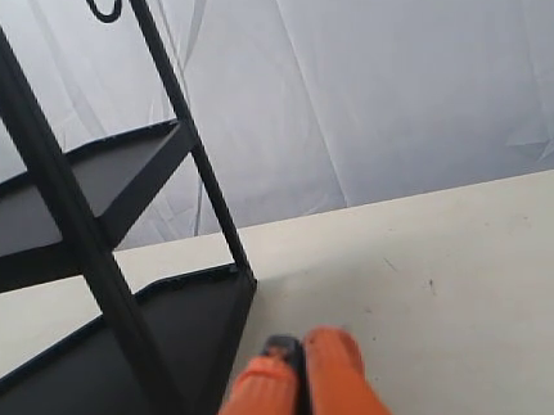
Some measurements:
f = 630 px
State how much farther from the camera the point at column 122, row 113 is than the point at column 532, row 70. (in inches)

6.3 in.

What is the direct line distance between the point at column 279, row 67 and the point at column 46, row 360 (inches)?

16.0 in.

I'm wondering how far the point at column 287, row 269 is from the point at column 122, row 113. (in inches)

14.0 in.

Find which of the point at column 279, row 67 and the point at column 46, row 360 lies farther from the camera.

The point at column 279, row 67.

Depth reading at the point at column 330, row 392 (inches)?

3.6 in.

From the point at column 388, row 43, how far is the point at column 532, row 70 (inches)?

6.3 in.

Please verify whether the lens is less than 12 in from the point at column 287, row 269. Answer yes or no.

No.

